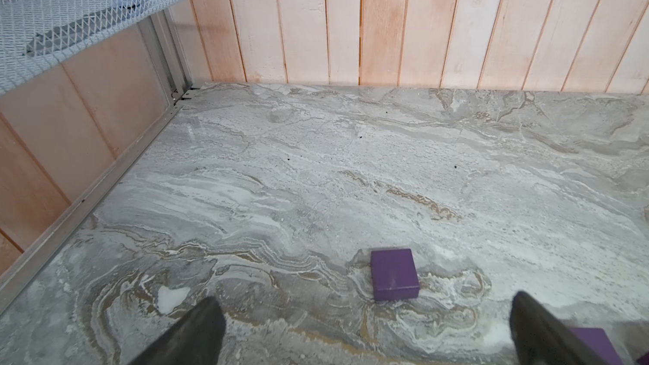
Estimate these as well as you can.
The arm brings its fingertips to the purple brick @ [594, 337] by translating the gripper 0.14 metres right, 0.09 metres down and 0.04 metres forward.
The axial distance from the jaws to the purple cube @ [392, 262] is 0.09 metres.
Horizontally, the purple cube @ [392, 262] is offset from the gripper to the right.
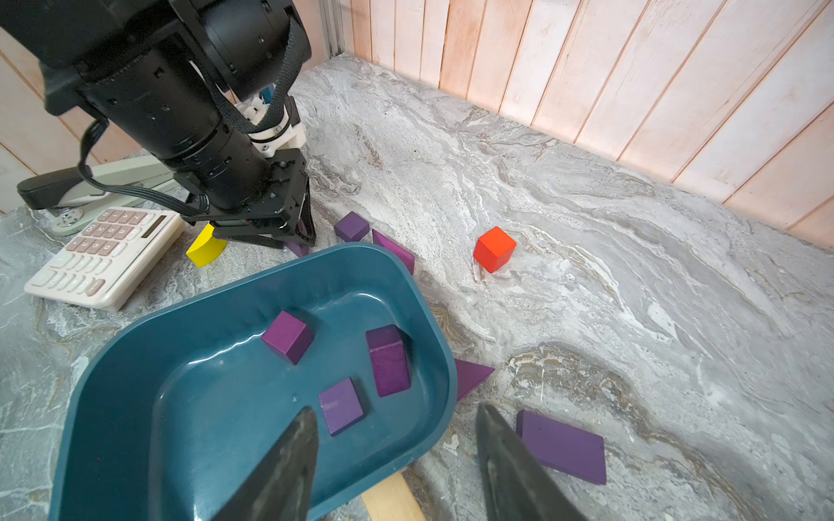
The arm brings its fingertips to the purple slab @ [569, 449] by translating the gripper 0.13 metres right, 0.13 metres down and 0.08 metres forward.
